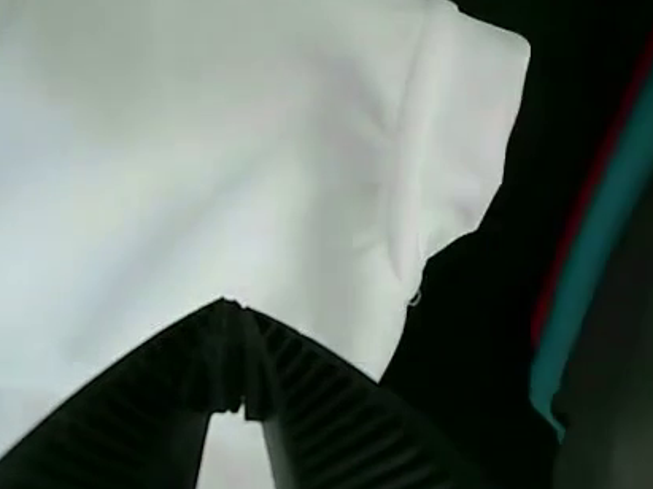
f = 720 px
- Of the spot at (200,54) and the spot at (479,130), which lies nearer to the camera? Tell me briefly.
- That's the spot at (200,54).
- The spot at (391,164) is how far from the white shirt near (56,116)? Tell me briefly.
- Roughly 0.087 metres.
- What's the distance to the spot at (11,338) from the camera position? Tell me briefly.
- I'd say 0.176 metres.
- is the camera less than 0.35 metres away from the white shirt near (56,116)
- Yes
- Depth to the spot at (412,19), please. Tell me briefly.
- I'd say 0.188 metres.
